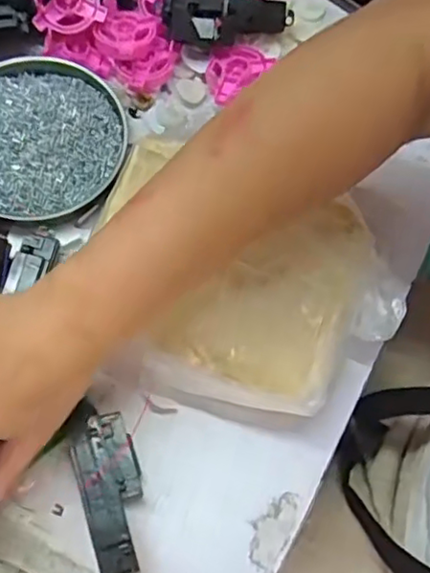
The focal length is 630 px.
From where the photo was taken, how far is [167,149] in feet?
1.434

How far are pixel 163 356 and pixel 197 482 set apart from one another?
8.7 centimetres

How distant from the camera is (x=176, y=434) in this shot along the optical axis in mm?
412

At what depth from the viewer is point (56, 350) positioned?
1.049 feet

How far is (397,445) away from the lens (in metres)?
0.510

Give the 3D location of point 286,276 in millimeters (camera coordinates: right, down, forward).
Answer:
(45, -6, 416)

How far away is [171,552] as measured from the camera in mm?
389

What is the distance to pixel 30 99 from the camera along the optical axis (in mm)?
453

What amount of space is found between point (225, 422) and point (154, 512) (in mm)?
73

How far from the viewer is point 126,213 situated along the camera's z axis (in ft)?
1.050

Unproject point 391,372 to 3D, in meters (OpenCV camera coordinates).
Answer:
(0.144, 0.072, 0.540)

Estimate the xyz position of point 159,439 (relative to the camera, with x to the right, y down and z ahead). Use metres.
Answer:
(-0.038, 0.101, 0.409)

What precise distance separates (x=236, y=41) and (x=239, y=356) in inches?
10.75

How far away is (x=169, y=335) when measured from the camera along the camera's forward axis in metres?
0.389

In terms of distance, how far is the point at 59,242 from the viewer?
443 millimetres
